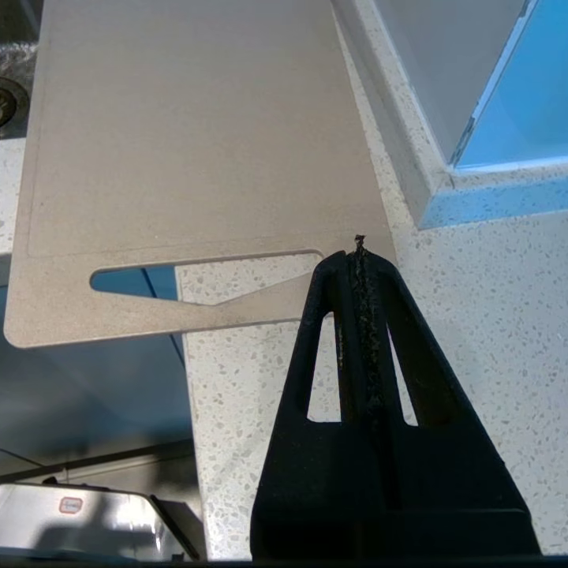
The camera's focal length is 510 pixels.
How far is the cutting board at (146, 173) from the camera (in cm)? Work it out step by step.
Real span ~ 23.4 cm
Opposite edges: (23, 173), (373, 173)
Span in the image = 373 - 23 = 350 px
Depth = focal length * real span / span in the image = 510 * 23.4 / 350 = 34.1 cm
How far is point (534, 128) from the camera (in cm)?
28.8
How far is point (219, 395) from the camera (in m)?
0.28
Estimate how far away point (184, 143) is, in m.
0.35
